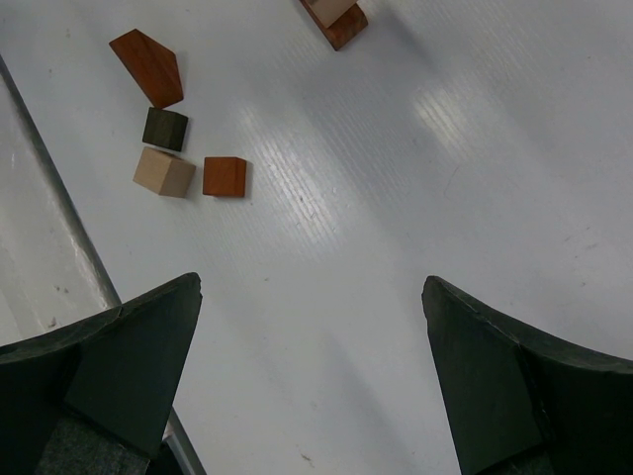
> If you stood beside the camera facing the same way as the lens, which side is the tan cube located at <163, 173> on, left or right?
left
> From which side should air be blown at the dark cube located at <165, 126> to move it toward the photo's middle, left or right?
left
